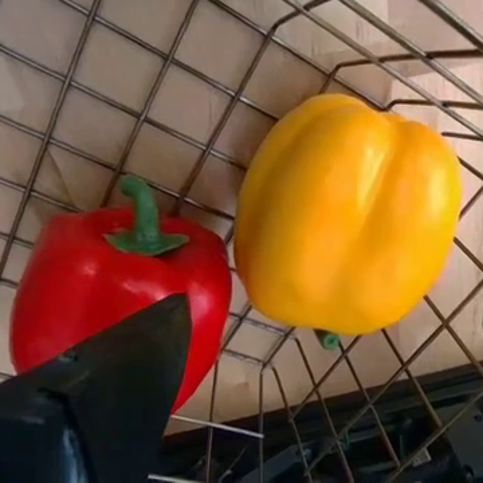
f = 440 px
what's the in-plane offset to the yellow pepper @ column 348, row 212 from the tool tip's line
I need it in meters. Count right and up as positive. [+0.006, +0.017]
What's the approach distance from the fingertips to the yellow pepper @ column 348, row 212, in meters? 0.032
